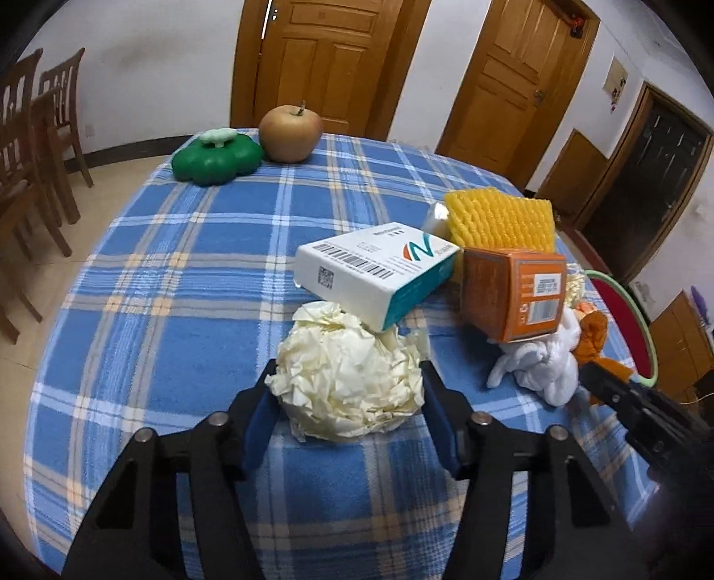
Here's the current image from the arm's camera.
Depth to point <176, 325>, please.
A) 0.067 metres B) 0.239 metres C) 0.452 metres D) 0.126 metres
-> D) 0.126 metres
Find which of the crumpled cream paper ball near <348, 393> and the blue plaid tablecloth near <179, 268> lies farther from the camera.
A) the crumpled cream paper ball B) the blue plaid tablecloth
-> B) the blue plaid tablecloth
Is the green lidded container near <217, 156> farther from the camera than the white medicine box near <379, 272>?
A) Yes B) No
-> A) Yes
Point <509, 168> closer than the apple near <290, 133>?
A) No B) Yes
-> A) No
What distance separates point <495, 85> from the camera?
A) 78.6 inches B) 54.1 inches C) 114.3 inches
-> B) 54.1 inches
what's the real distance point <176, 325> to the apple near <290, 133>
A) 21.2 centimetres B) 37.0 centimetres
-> A) 21.2 centimetres
